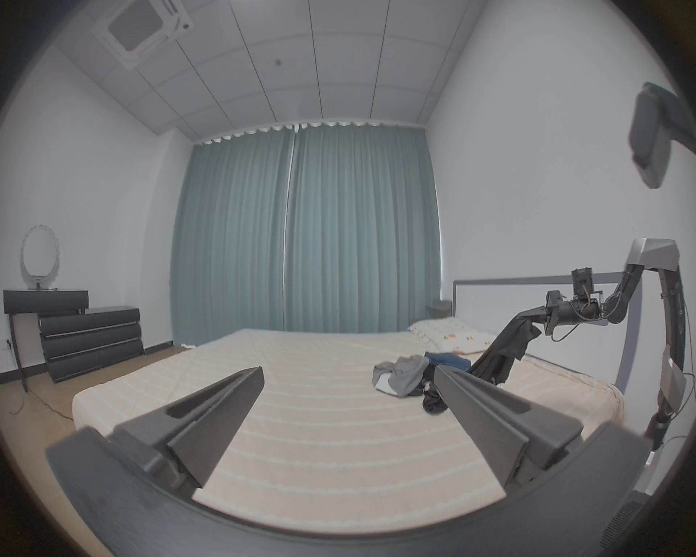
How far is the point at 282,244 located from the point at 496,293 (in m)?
1.96

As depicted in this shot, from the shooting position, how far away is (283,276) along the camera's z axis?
6.299 ft

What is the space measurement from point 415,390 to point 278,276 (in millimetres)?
1689

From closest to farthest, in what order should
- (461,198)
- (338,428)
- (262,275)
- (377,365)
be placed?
(338,428), (377,365), (461,198), (262,275)

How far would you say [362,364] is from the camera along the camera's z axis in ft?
3.04

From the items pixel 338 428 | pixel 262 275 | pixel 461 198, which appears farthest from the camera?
pixel 262 275

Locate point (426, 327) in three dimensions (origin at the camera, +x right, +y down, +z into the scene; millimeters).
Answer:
(622, 389, 1393)

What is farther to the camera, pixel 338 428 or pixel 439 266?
pixel 439 266

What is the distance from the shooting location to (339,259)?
1.94 m

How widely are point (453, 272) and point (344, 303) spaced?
1.14m

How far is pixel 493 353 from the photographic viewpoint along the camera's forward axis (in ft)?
1.26

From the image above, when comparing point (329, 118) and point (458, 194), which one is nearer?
point (458, 194)

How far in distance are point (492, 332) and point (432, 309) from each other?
32.74 inches

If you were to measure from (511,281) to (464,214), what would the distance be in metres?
0.78

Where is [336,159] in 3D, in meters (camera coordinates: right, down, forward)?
(-0.132, -1.390, 1.988)

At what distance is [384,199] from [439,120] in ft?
3.82

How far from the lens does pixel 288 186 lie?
1.96 metres

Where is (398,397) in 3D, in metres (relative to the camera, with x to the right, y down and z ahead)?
(0.189, 0.444, 0.610)

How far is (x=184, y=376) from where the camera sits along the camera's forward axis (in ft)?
2.01

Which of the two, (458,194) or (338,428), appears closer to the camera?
(338,428)

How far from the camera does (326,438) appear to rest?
41.6 centimetres

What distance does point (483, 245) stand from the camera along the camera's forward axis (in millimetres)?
1229

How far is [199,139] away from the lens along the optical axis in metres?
1.92
